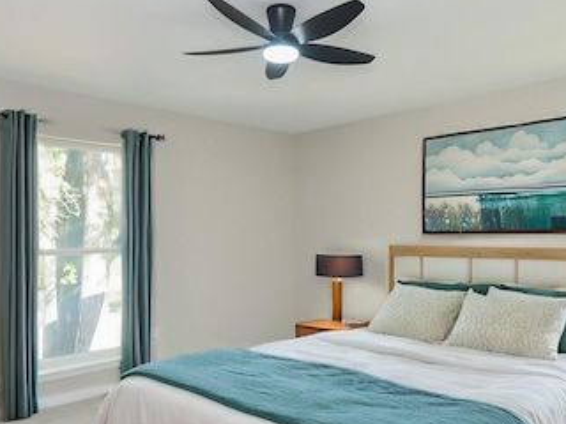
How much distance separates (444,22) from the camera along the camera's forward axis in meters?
2.94

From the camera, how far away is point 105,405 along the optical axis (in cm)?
304

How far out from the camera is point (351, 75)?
3908 millimetres

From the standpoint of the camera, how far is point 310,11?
2.79 metres

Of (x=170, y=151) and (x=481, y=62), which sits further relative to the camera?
(x=170, y=151)

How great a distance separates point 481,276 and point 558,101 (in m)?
1.45

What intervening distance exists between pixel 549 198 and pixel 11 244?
13.1ft

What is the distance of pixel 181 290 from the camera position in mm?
5159

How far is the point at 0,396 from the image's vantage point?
13.2ft

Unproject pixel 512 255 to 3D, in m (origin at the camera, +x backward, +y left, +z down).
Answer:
(-4.16, -1.77, 0.34)

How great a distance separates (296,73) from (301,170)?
7.35 ft

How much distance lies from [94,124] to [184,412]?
286 cm

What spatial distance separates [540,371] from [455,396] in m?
0.73

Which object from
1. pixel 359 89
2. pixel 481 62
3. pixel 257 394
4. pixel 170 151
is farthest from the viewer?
pixel 170 151

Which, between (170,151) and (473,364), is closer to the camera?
(473,364)

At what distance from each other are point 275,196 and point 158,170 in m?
1.47

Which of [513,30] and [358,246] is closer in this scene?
[513,30]

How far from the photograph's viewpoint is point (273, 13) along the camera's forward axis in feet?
8.44

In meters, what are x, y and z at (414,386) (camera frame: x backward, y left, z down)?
(-2.72, -0.67, 0.88)

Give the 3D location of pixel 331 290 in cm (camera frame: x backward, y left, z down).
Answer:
(-558, -50, 82)

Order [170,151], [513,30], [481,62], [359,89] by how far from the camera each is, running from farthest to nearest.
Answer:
[170,151]
[359,89]
[481,62]
[513,30]

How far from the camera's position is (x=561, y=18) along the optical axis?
2.89 meters

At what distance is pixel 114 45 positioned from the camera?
3.32 metres
